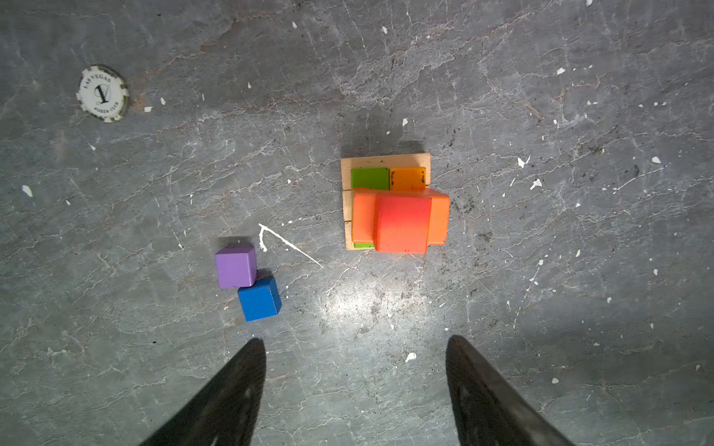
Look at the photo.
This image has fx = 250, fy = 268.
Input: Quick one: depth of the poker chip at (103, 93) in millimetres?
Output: Depth: 203 mm.
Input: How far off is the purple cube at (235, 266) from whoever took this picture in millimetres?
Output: Close to 219 mm.
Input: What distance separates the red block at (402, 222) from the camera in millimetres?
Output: It's about 139 mm away.
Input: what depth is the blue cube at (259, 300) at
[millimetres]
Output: Roughly 226 mm.
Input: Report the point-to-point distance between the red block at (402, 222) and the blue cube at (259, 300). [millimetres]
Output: Best guess: 159 mm.
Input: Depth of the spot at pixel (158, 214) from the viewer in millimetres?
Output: The depth is 225 mm.
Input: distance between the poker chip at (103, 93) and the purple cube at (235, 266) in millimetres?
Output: Best guess: 168 mm.
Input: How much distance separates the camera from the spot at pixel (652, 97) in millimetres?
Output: About 219 mm from the camera.
